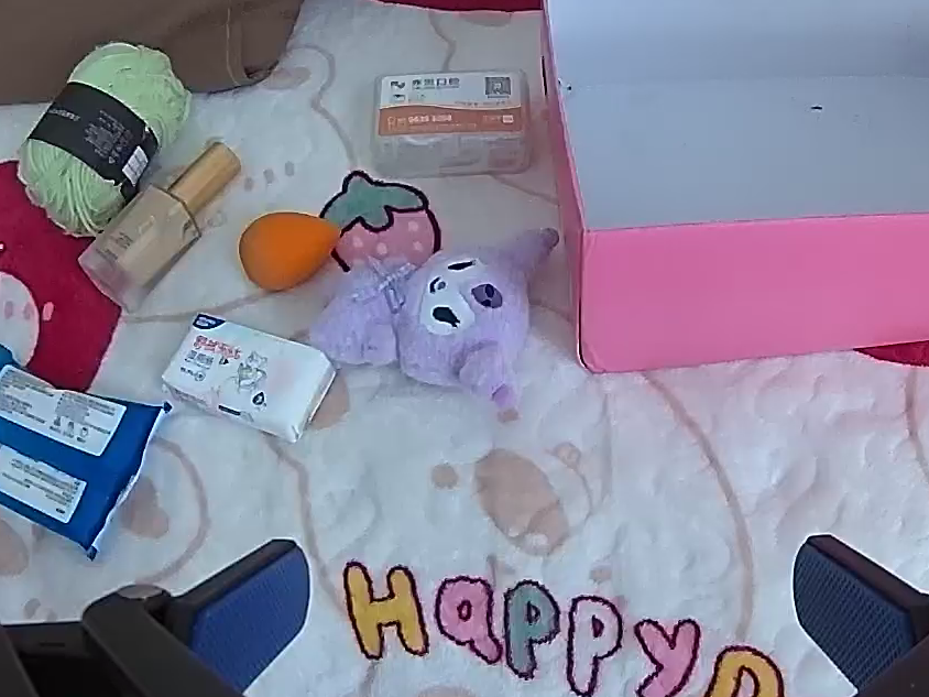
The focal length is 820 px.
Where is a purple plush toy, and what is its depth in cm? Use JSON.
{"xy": [450, 319], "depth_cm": 36.2}
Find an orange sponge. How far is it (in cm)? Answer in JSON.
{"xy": [285, 250], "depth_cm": 40.0}
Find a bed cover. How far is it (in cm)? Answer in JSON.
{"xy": [658, 503], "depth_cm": 35.4}
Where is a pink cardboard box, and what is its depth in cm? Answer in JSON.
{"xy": [811, 145], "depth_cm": 45.9}
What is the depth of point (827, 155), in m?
0.46
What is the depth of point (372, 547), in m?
0.35
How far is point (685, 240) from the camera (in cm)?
30.1
